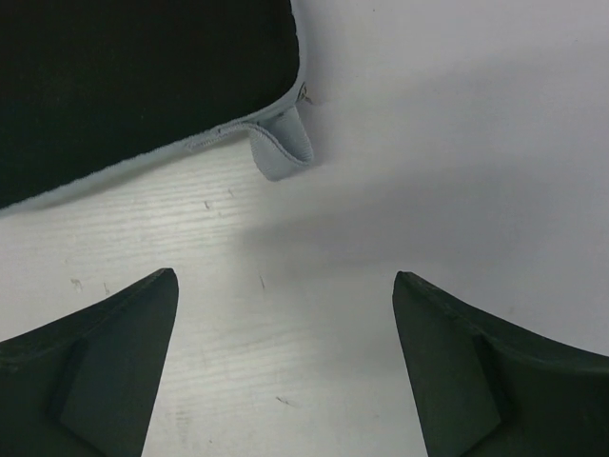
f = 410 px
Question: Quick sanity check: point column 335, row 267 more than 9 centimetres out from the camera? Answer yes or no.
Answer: Yes.

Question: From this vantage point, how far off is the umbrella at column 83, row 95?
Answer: 14.5 centimetres.

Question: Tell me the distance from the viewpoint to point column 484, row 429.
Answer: 8.1 centimetres.

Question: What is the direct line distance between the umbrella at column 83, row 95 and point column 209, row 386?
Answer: 14.5 centimetres.

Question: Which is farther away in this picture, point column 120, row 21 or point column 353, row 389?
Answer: Point column 353, row 389.

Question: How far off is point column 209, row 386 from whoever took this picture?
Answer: 20.6 centimetres.

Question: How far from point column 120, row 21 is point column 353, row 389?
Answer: 18.6 centimetres.

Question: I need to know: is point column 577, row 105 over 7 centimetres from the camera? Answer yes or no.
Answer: Yes.

